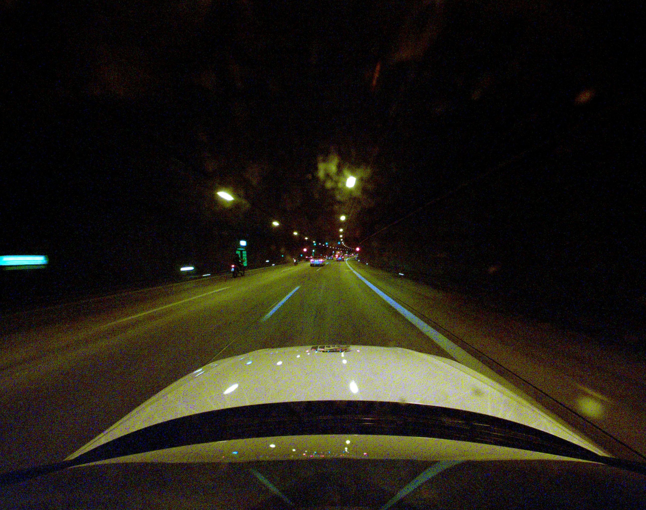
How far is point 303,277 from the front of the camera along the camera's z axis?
55.7 ft

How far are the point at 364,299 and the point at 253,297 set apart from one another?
162 inches

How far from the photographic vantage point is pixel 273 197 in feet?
47.2

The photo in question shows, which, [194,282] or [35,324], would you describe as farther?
[194,282]

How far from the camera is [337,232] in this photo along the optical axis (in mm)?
39795

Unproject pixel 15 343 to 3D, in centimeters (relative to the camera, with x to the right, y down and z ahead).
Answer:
(-563, 161, 436)

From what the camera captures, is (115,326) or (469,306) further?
(469,306)

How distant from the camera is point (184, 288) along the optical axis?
11.6 meters

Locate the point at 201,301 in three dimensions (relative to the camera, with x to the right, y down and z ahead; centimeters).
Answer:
(-434, 162, 835)

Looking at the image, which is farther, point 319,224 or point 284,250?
point 284,250

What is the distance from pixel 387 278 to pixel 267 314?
10383 millimetres

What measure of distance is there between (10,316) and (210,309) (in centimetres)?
515

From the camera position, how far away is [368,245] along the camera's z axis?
4125 cm

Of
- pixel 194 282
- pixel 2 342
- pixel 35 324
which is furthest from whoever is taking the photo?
pixel 194 282

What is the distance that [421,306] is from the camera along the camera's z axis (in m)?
6.92

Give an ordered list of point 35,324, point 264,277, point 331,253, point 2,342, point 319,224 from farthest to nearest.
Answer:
point 331,253 > point 319,224 > point 264,277 > point 35,324 > point 2,342

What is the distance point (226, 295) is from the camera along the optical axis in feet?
31.4

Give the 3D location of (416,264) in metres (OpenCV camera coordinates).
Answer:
(6.01, 0.71, 16.41)

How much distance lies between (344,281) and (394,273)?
6216 mm

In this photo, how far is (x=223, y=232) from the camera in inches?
896

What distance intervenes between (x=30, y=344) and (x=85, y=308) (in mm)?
3810

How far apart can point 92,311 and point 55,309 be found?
1.60m

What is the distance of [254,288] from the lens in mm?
11548
